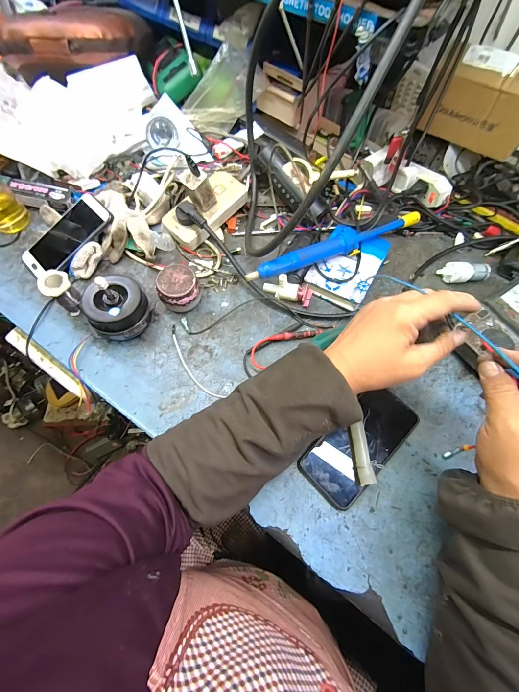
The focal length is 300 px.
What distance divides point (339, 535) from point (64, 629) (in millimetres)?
282

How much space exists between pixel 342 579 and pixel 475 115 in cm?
71.7

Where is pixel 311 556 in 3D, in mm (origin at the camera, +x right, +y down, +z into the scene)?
(58, 234, 337)

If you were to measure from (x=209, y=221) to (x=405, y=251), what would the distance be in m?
0.356

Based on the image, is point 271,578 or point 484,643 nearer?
point 484,643

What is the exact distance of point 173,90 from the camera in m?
0.587

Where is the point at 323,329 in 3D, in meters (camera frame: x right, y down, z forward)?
(0.098, -0.025, 0.462)

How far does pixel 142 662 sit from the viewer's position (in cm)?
17.0

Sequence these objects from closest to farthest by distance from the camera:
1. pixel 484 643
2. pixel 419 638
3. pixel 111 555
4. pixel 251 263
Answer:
pixel 111 555 → pixel 484 643 → pixel 419 638 → pixel 251 263

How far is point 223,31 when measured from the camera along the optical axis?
0.542m

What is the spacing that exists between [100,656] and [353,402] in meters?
0.245

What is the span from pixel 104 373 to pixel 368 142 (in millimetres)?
652

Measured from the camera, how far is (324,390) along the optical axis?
0.283 m

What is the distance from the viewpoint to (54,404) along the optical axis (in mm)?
1093

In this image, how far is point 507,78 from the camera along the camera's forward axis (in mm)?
462

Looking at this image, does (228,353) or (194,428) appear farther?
(228,353)

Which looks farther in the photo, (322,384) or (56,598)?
(322,384)

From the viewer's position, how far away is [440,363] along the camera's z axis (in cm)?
46.0

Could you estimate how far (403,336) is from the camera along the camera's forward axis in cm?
27.6

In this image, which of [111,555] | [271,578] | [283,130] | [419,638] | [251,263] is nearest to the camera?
[111,555]

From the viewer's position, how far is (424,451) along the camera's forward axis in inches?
15.58

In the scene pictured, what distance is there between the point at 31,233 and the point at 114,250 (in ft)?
0.537

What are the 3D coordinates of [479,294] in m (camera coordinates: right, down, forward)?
(0.372, -0.087, 0.511)
